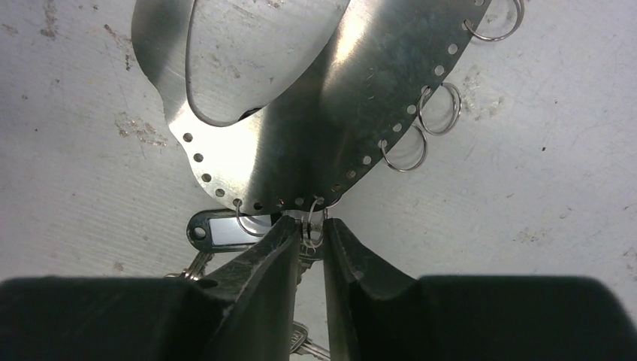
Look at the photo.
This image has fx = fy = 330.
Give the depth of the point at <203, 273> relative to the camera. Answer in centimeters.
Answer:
Maybe 17.1 cm.
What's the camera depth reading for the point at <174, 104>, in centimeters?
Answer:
Depth: 13.7 cm.
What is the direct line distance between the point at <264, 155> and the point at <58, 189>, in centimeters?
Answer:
The distance is about 9.6 cm.
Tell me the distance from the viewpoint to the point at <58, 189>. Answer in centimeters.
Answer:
It's about 14.8 cm away.
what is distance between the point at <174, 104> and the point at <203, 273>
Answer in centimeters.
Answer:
Straight line: 8.8 cm.
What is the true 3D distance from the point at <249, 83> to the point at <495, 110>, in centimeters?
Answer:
Roughly 11.2 cm in a straight line.
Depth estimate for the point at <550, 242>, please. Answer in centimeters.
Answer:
18.3 cm, roughly.
